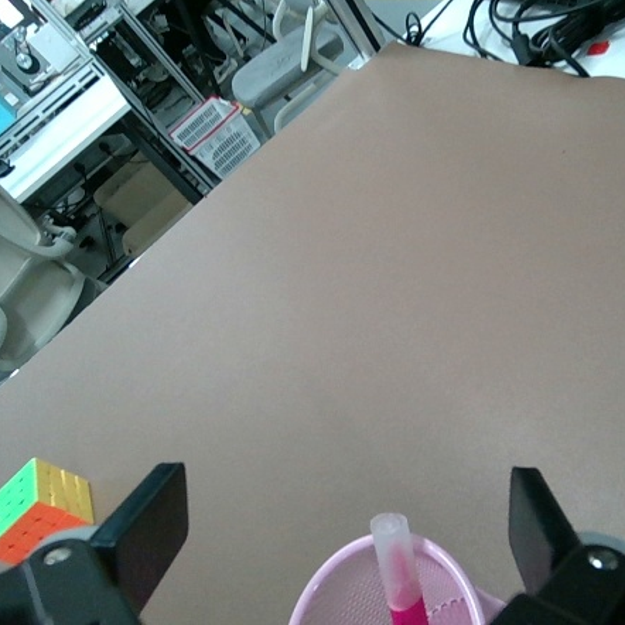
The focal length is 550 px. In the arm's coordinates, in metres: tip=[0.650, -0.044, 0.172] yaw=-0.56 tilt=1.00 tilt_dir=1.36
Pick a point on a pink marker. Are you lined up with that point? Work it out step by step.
Pink marker: at (393, 540)
Where the gripper would land, going straight down: (454, 581)
Gap right in the picture ~ -0.018 m
Gap up in the picture ~ 0.014 m
Picture right, in the arm's axes = (cos(yaw), sin(yaw)) = (cos(-0.56), sin(-0.56)) = (0.847, -0.531)
Picture up, in the arm's axes = (-sin(yaw), cos(yaw)) = (0.531, 0.847)
Move = gap right * picture right + gap up * picture up = -0.018 * (0.847, -0.531) + 0.014 * (0.531, 0.847) = (-0.008, 0.021) m
Goal = tip + move = (0.650, -0.044) + (-0.008, 0.021) = (0.642, -0.023) m
Distance to move = sqrt((-0.008)**2 + 0.021**2) = 0.022 m
Lined up (within 0.02 m)? 0.022 >= 0.02, so no
